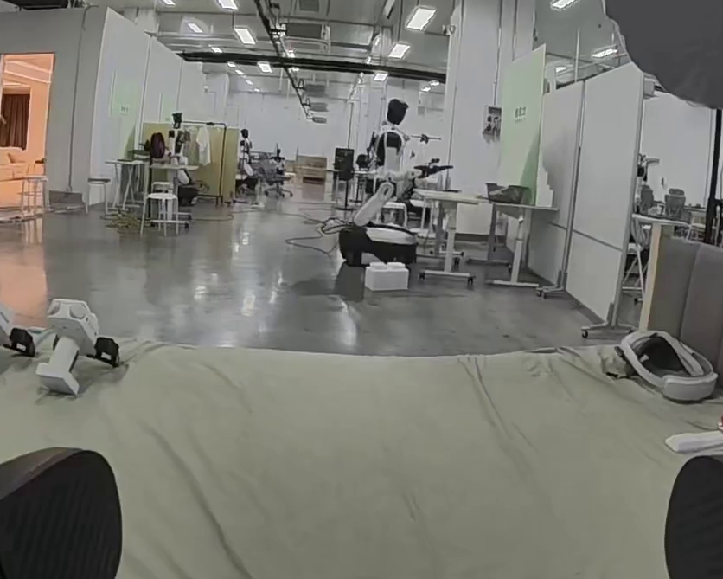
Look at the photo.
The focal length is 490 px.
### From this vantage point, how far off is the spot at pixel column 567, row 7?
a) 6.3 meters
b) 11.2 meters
a

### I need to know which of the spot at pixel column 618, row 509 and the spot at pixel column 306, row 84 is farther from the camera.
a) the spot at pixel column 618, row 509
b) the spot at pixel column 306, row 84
b

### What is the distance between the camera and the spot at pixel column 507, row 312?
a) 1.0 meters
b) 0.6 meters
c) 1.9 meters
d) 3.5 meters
d

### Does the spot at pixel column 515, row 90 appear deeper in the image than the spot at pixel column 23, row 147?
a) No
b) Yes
a

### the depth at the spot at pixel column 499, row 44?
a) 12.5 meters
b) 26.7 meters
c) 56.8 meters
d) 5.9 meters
d

